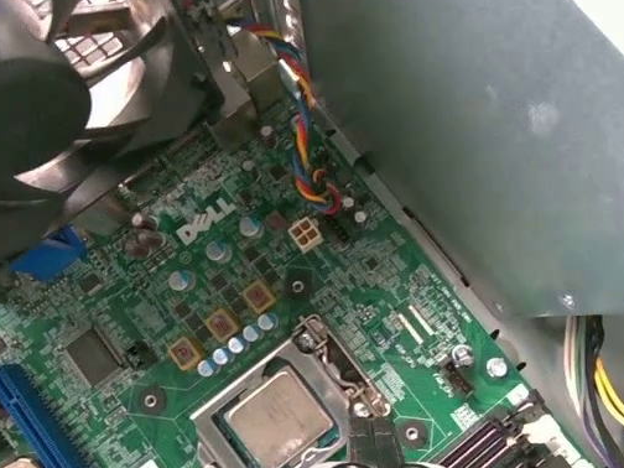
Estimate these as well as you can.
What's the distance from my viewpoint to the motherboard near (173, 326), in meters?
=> approximately 0.203 m
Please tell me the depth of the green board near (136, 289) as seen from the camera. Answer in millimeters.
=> approximately 207 mm
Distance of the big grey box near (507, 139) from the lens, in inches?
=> approximately 4.2 in
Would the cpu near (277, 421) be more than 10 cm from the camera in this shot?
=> yes
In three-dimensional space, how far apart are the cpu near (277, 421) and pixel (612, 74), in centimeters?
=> approximately 16.3 cm
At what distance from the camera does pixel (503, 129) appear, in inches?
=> approximately 4.1 in
